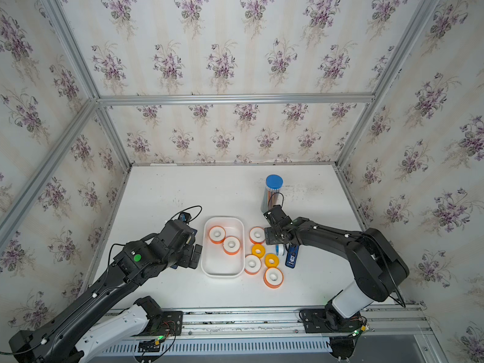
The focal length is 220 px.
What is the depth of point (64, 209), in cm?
79.7
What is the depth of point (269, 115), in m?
1.074
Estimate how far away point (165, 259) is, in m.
0.529
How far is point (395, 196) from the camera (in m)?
0.914
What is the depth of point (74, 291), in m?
0.833
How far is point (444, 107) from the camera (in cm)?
72.0
